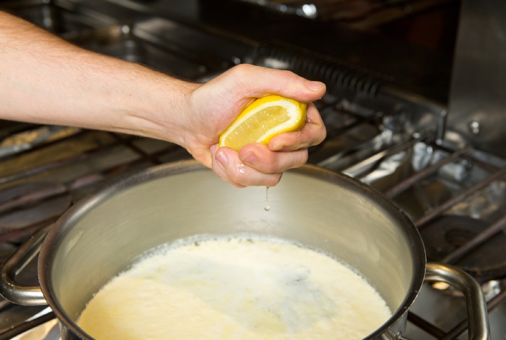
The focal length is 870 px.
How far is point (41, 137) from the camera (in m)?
0.92
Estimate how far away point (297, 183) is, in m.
0.73
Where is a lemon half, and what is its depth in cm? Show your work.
Location: (265, 121)
Edge pixels: (220, 139), (306, 104)
Size in the image = sqrt((306 - 220)^2 + (139 - 104)^2) = 93 px
Physical size ≈ 6.8 cm
Depth = focal length * physical size / size in the image = 870 * 6.8 / 93 = 63.6 cm
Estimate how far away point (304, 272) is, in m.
0.74
